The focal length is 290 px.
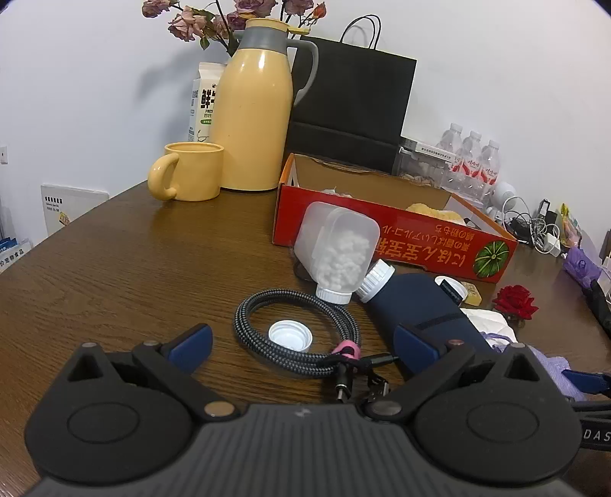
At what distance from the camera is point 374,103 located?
0.521m

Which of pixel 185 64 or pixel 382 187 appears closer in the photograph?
pixel 382 187

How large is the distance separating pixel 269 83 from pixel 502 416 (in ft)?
1.592

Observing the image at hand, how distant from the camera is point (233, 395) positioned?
0.495 ft

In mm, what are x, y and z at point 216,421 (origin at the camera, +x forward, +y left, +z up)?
(57, 21, -39)

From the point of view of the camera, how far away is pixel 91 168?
0.732 meters

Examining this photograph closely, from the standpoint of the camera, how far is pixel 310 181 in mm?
509

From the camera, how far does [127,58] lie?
57.0cm

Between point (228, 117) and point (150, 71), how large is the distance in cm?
46.5

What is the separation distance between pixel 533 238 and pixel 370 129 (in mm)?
562

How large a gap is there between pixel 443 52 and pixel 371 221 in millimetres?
653

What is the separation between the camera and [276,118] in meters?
0.440

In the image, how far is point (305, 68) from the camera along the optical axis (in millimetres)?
506

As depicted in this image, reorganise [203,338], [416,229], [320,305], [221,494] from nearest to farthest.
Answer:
[221,494] < [203,338] < [320,305] < [416,229]

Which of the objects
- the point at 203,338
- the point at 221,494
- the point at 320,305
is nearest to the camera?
the point at 221,494

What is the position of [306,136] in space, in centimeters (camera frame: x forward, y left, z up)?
(56.8, -0.5, 25.1)

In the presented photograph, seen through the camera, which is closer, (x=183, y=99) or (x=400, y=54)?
(x=400, y=54)

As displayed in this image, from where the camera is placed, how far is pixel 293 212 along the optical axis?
0.301 metres

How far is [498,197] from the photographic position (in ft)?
2.080

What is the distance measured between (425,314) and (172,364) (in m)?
0.180

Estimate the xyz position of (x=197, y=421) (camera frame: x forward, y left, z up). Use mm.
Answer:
(59, 27, -41)

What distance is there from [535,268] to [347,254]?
522mm

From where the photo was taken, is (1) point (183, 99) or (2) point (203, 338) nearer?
(2) point (203, 338)
